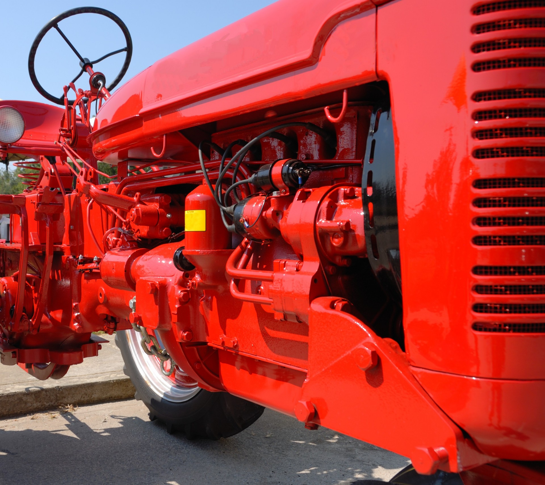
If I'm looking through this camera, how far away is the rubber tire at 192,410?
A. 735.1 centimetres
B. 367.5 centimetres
B.
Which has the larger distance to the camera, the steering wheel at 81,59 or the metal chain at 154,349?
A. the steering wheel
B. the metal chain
A.
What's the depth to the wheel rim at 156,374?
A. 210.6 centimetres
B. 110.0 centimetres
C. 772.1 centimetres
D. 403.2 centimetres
D.
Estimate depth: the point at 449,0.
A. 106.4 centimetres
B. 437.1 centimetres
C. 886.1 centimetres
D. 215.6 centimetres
D.
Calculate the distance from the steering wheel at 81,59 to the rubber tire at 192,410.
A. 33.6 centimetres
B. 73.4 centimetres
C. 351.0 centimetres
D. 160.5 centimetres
D.
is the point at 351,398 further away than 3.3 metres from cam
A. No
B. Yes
A.
